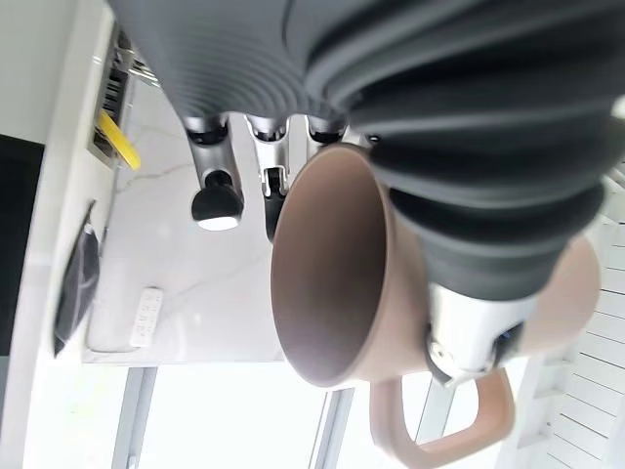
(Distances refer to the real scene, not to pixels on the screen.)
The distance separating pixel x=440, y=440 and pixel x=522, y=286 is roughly 8.5cm.
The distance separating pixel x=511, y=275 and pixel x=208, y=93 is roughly 8.9cm.
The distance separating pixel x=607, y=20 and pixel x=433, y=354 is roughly 7.7cm.
